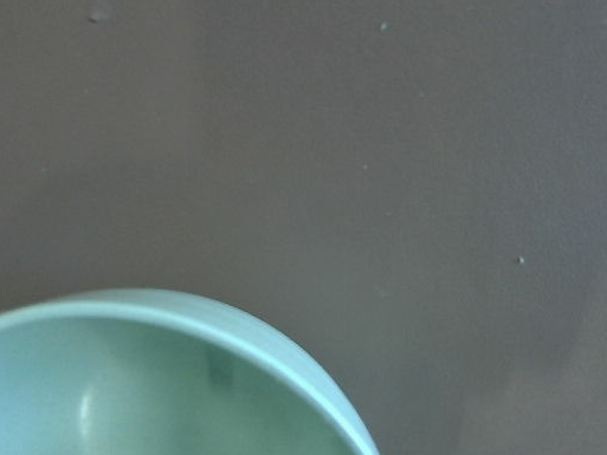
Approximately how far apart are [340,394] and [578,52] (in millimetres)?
115

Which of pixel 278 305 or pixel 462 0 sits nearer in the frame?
pixel 462 0

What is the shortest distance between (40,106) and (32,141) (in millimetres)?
11

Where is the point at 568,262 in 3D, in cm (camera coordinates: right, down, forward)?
(7.4, 1.0, 15.4)

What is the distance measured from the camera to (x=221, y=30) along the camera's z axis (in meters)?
0.15

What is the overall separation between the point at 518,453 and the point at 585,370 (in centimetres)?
3.3

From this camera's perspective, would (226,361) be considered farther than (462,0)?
Yes

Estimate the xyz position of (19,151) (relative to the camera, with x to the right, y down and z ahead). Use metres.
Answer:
(-0.085, -0.023, 0.162)

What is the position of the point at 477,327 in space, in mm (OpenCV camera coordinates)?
(51, 29, 161)

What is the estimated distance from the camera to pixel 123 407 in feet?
0.55

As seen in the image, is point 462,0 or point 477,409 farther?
point 477,409

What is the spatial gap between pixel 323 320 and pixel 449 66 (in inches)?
3.15

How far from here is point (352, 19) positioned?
14.5cm

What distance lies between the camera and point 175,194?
0.16 metres

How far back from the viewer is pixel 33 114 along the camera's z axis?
159mm

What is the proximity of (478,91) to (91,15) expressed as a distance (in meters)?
0.11

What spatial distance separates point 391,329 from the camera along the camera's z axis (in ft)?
0.54

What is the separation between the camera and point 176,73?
0.501 feet

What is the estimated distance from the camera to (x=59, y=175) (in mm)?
163

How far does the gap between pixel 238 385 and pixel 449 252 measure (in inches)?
2.91

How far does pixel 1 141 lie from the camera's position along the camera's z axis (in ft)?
0.53
